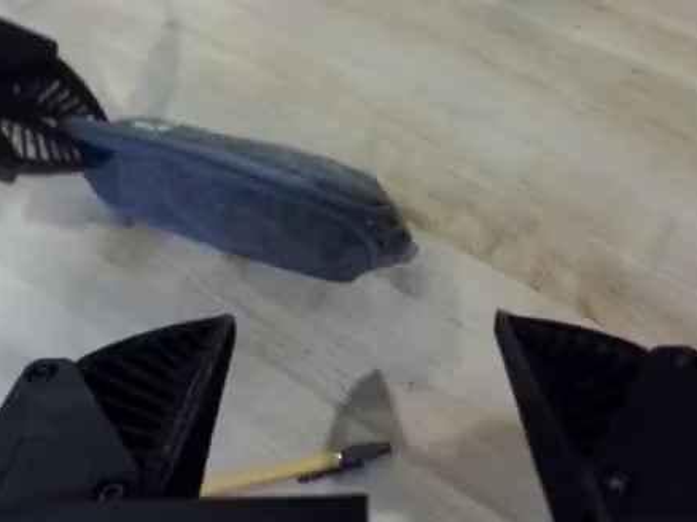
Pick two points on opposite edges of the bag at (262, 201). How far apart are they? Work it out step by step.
Actual size ≈ 20.9 cm
Endpoints: (106, 159), (415, 243)
Size in the image = √((415 - 106)² + (243 - 159)²) = 320 px
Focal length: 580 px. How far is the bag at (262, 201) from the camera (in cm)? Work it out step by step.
Depth = focal length × actual size / size in the image = 580 × 20.9 / 320 = 37.9 cm
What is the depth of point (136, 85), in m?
0.47
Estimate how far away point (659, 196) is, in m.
0.39
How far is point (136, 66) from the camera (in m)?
0.48
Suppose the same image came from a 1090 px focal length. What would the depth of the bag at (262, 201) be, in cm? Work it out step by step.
Depth = focal length × actual size / size in the image = 1090 × 20.9 / 320 = 71.2 cm
